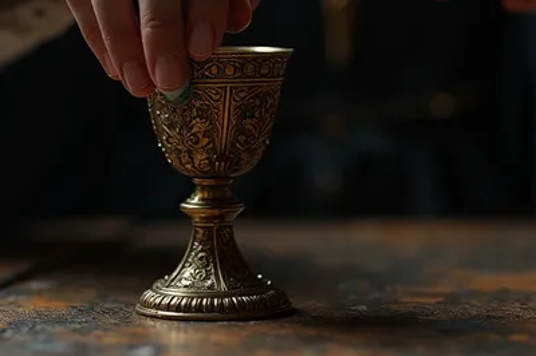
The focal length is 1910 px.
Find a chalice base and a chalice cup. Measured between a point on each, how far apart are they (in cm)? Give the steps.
Chalice base: pixel (213, 284), depth ~ 91.4 cm
Chalice cup: pixel (212, 167), depth ~ 91.2 cm
Offset in the image plane ~ 5.6 cm
Depth offset = 91.4 - 91.2 = 0.2 cm
Distance = sqrt(offset in the image plane**2 + depth offset**2) = sqrt(5.6**2 + 0.2**2) = 5.6 cm
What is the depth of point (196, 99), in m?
0.893
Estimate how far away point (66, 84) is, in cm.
129.7
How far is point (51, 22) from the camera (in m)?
1.104
